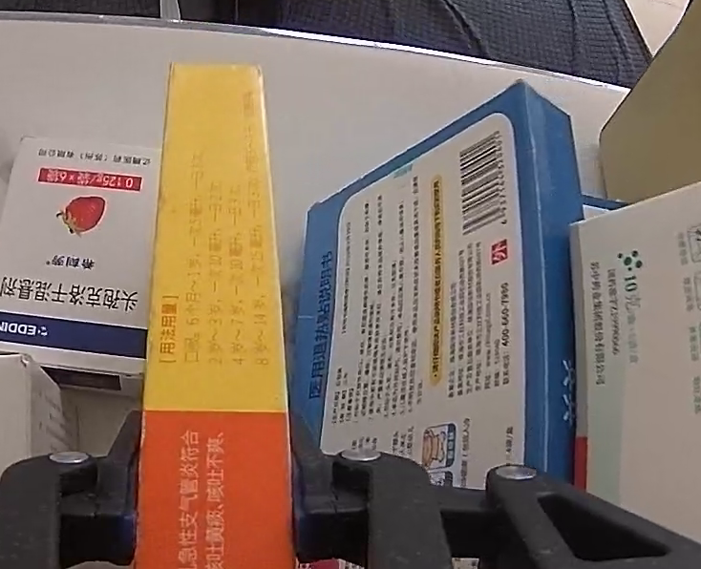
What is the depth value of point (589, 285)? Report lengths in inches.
I'd say 6.6 in.
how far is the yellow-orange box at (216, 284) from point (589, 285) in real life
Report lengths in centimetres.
Close to 9.0 cm.
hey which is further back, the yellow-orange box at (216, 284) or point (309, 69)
Point (309, 69), I'd say.
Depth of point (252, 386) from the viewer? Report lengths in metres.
Around 0.117 m.
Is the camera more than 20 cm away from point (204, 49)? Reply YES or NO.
YES
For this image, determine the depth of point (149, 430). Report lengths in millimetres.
108 mm, roughly.
